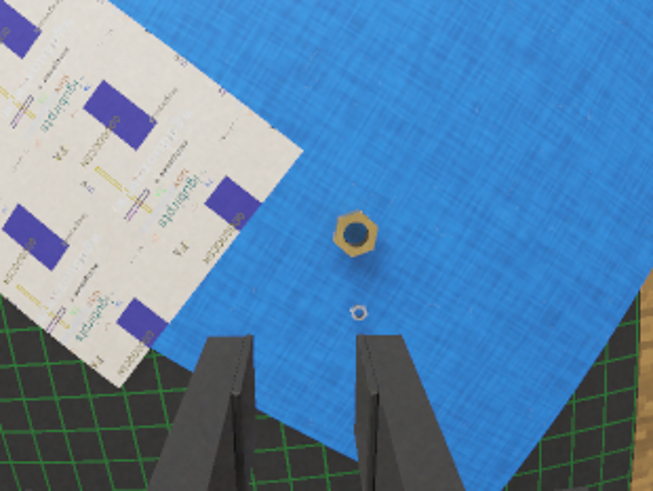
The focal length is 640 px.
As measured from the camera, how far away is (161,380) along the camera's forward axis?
43.4 centimetres

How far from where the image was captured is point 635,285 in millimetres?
437

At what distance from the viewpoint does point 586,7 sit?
1.311 feet

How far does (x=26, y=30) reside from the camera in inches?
15.13

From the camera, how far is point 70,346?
0.425 metres

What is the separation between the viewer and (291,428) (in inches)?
17.51

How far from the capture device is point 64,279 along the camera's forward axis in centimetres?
41.6

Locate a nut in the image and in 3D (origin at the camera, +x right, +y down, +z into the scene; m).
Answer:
[359,245], at (0.021, 0.000, 0.412)

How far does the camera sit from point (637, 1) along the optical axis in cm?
40.0
